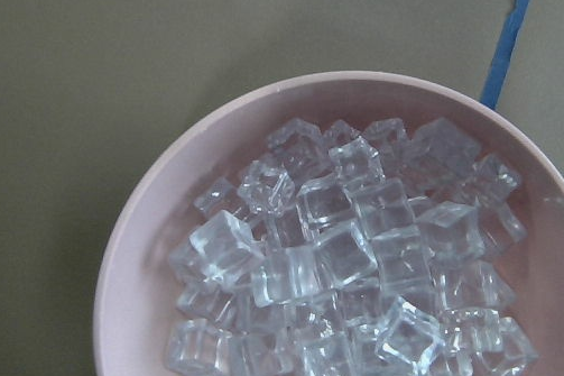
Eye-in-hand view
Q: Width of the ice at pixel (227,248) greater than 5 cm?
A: Nope.
